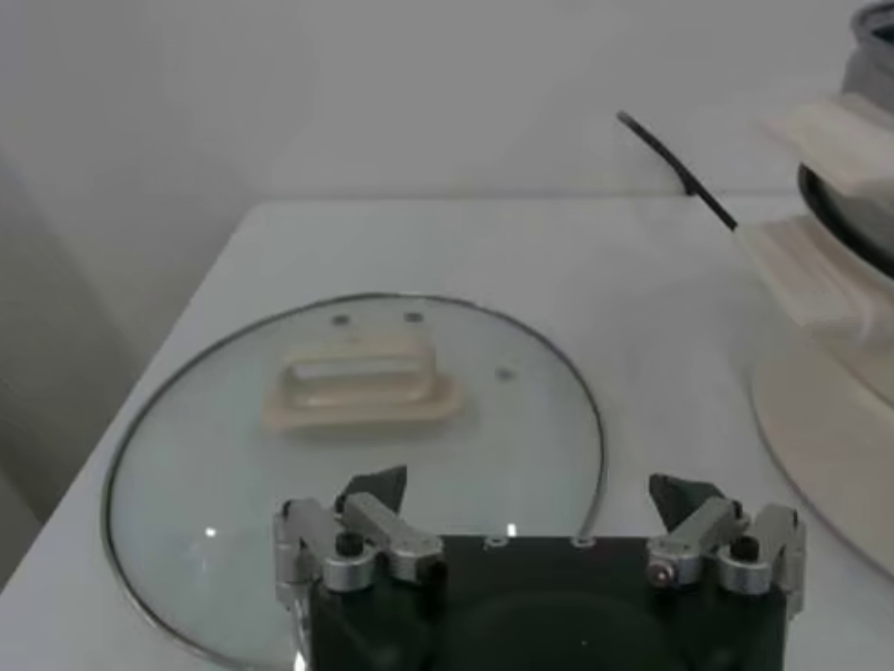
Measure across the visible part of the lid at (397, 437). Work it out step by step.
Real span ≈ 27.9 cm
Edges: (113, 568), (566, 360)
Apparent span = √((566 − 113)² + (568 − 360)²) = 498 px
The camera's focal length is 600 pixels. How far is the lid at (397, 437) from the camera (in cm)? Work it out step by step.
Depth = focal length × real span ÷ apparent span = 600 × 27.9 ÷ 498 = 33.6 cm
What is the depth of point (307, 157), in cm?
57.6
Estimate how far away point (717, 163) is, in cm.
60.8
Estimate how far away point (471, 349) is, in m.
0.417
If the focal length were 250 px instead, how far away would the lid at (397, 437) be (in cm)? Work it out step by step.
Depth = focal length × real span ÷ apparent span = 250 × 27.9 ÷ 498 = 14.0 cm
